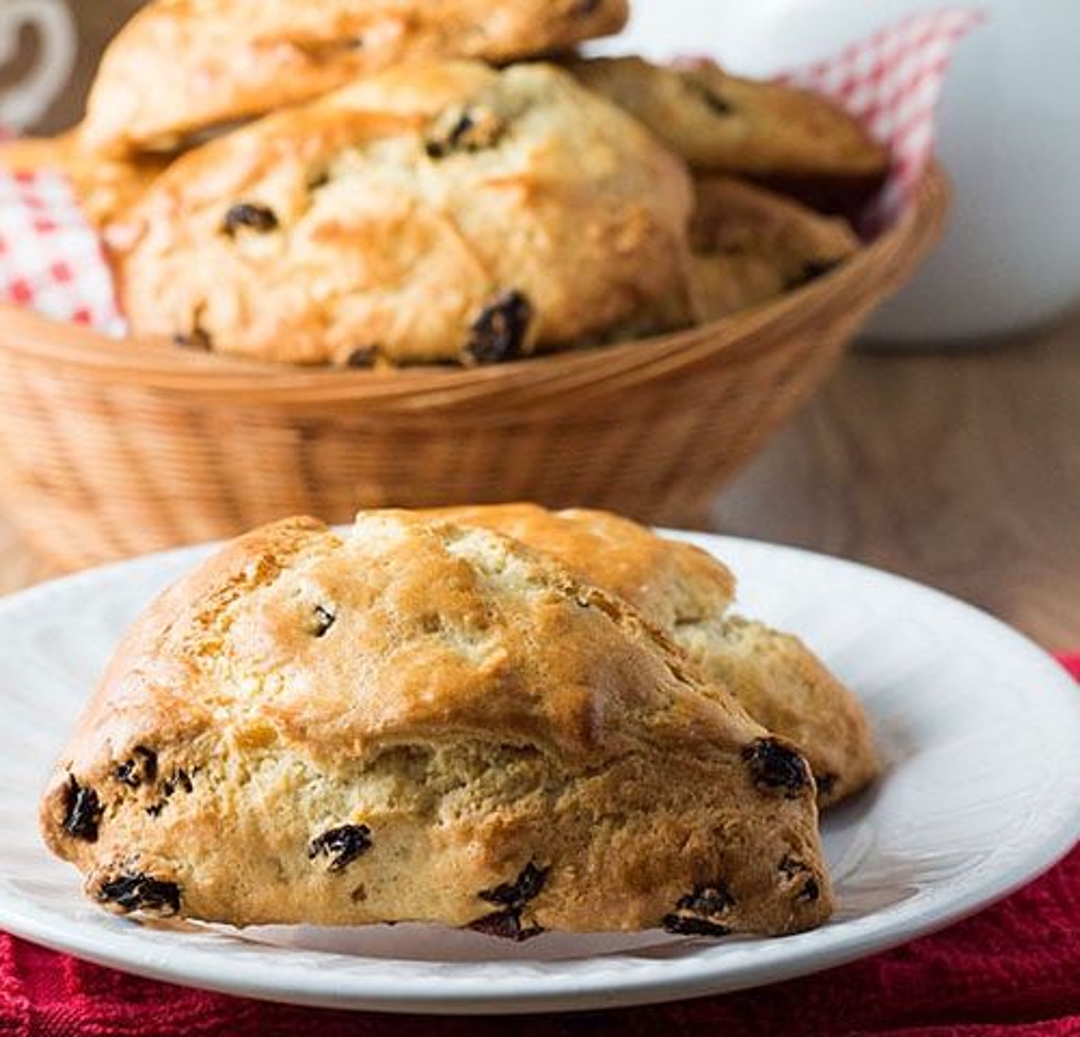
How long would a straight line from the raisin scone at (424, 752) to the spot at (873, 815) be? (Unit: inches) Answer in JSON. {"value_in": 3.6}
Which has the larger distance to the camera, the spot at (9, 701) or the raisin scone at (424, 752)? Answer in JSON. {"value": "spot at (9, 701)"}
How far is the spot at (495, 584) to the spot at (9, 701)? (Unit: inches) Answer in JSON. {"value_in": 4.1}
